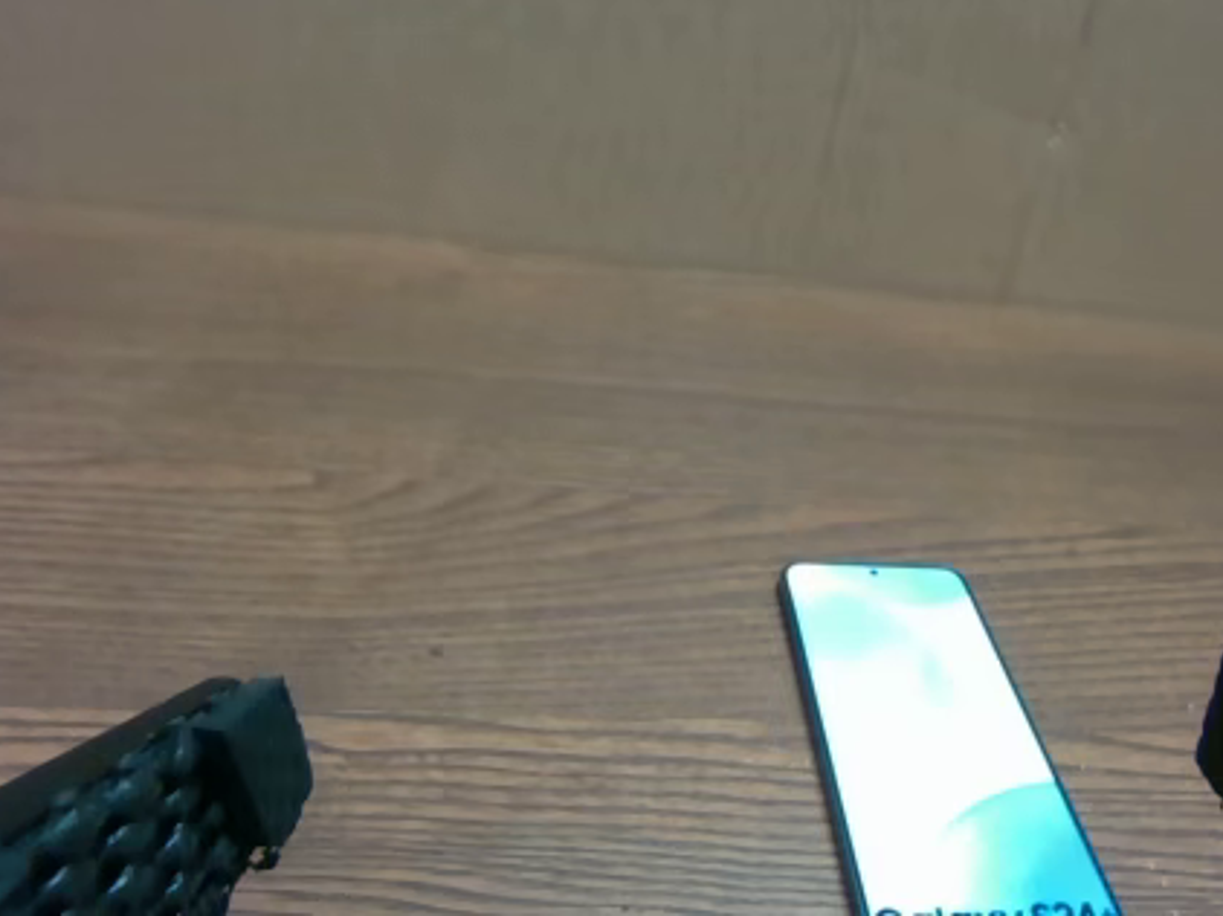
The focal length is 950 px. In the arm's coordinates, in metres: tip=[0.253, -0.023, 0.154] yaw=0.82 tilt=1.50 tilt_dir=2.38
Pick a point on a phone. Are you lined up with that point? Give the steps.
Phone: at (963, 844)
Spot straight below the gripper: below the picture
Gap right in the picture ≈ 0.098 m
Gap up in the picture ≈ 0.103 m
Picture right, in the arm's axes = (cos(yaw), sin(yaw)) = (cos(0.82), sin(0.82)) = (0.682, 0.731)
Picture up, in the arm's axes = (-sin(yaw), cos(yaw)) = (-0.731, 0.682)
Move = gap right × picture right + gap up × picture up = 0.098 × (0.682, 0.731) + 0.103 × (-0.731, 0.682) = (-0.008, 0.142) m
Goal = tip + move = (0.253, -0.023) + (-0.008, 0.142) = (0.245, 0.119) m
Distance to move = √((-0.008)² + 0.142²) = 0.142 m
Lined up (within 0.02 m)? 0.142 ≥ 0.02, so no
